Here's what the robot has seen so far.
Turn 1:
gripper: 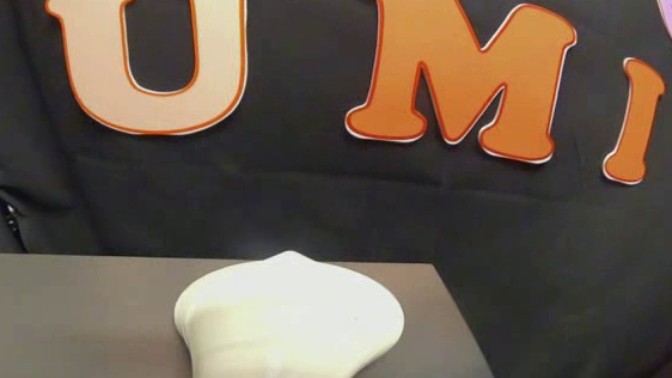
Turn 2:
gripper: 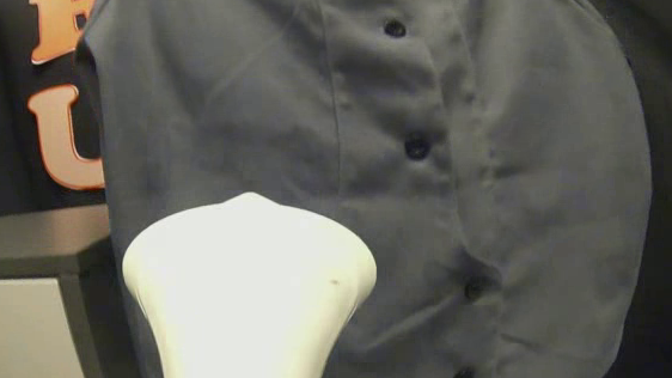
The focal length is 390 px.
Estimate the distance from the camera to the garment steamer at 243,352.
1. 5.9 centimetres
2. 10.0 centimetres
2
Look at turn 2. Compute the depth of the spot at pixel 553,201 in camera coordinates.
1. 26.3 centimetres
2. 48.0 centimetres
1
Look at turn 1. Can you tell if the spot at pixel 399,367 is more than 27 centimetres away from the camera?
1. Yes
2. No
2
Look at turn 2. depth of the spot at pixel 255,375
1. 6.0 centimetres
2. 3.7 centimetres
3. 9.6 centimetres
3
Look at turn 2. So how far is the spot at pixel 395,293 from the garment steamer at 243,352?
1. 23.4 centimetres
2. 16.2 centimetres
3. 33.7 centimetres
2
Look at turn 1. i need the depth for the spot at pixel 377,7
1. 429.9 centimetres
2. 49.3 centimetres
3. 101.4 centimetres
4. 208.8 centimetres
2
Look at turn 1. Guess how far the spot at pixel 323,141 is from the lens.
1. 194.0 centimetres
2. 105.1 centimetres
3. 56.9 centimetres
3
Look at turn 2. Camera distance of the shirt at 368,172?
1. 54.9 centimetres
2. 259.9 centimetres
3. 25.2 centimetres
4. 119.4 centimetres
3
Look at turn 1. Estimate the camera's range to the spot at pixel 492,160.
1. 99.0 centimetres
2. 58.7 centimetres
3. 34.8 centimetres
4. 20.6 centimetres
2
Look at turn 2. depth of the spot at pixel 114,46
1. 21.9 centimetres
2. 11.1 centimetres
1
